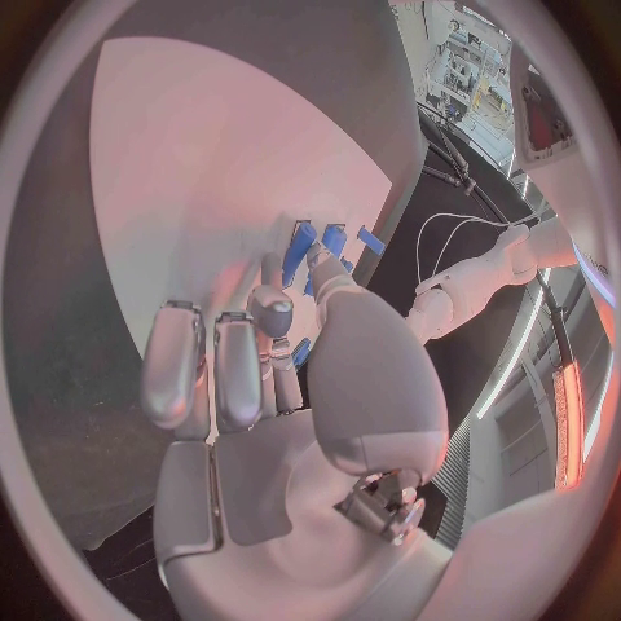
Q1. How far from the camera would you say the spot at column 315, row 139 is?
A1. approximately 10 centimeters

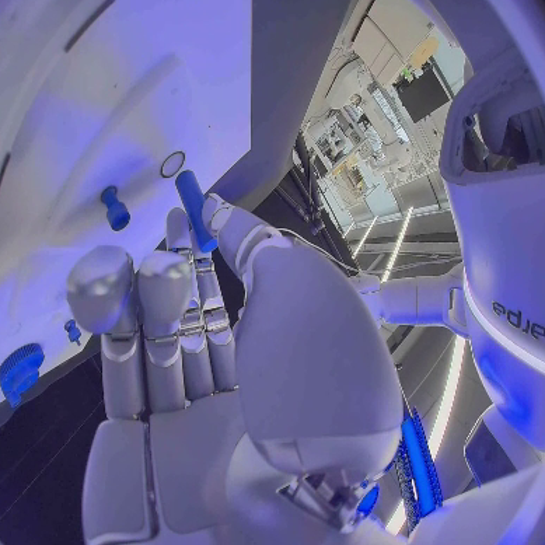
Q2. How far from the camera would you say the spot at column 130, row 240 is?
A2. approximately 15 centimeters

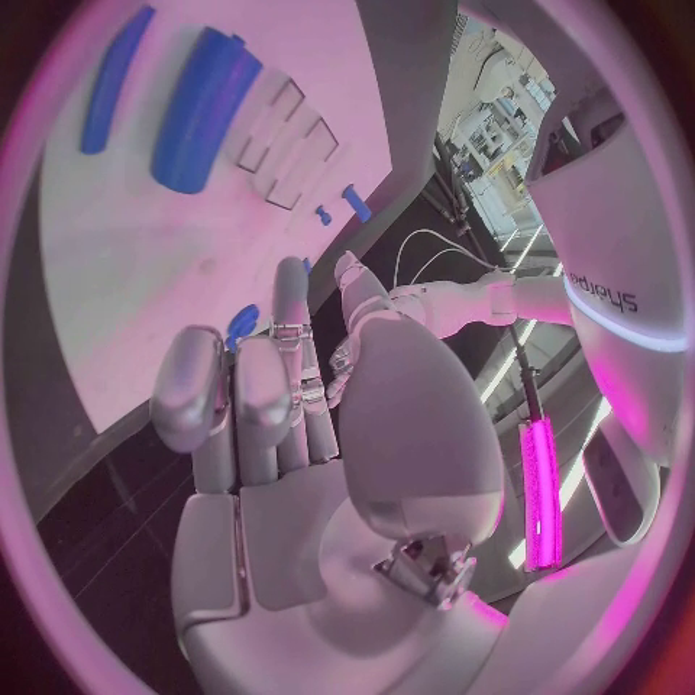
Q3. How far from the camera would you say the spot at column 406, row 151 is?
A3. approximately 27 centimeters

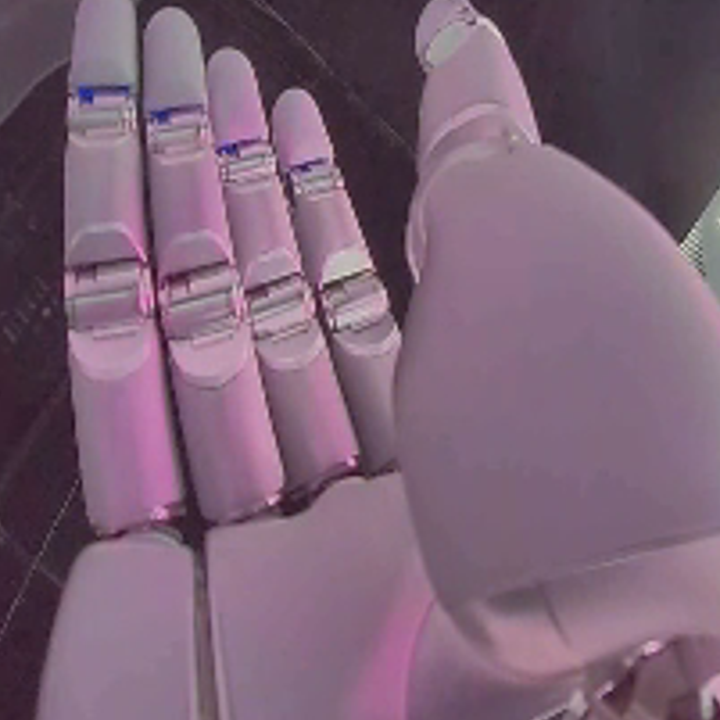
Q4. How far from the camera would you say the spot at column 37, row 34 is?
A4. approximately 22 centimeters

